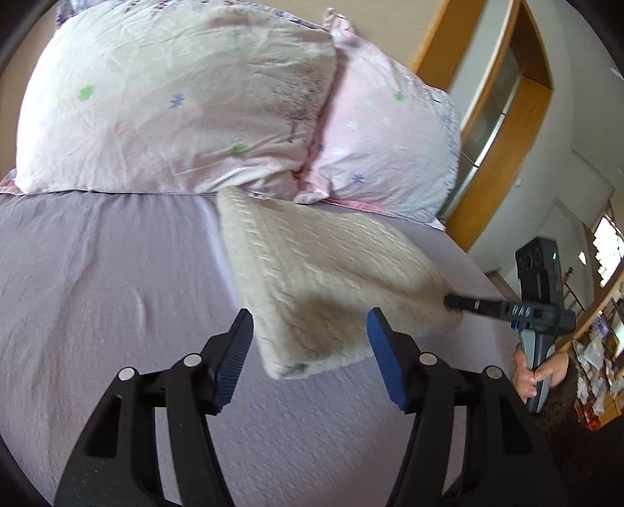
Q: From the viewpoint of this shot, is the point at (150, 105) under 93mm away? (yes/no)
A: No
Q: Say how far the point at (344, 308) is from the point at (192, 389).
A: 132mm
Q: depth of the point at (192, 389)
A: 59mm
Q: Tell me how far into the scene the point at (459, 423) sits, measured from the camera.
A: 162mm
